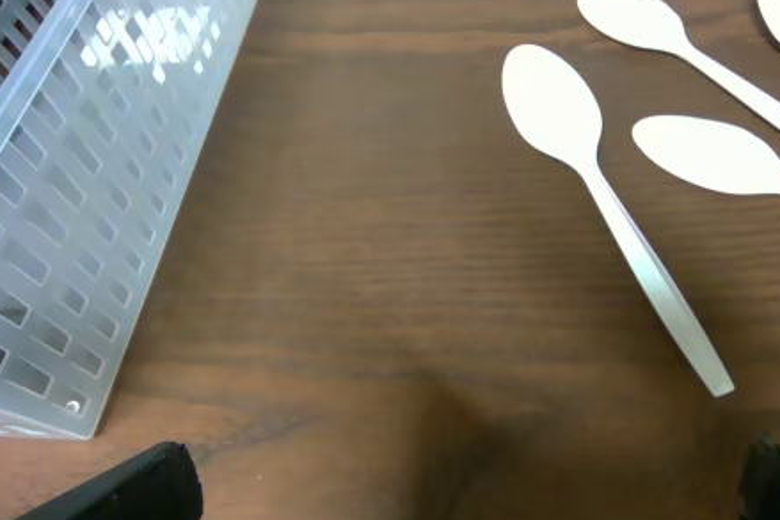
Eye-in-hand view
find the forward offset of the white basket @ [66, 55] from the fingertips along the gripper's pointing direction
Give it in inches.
4.6in.

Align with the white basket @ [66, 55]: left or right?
Left.

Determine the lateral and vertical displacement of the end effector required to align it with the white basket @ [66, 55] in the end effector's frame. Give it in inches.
Left 4.8in and up 2.4in.

